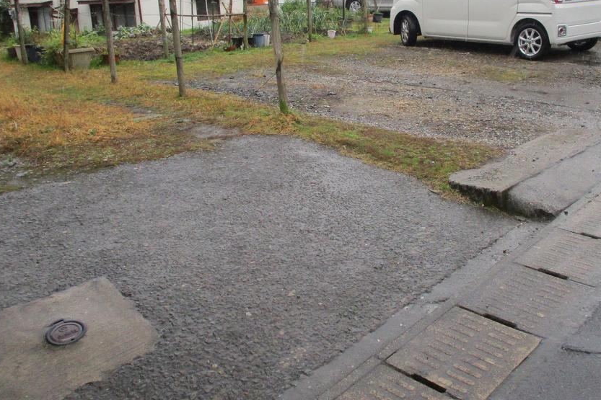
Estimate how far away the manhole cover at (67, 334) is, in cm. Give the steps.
Endpoints: (44, 337), (86, 326)
True size ~ 19.4 cm
Size in pixels = sqrt((86 - 44)**2 + (337 - 326)**2) = 43 px
Focal length ~ 580 px
Distance = focal length * true size / size in pixels = 580 * 19.4 / 43 = 261.7 cm
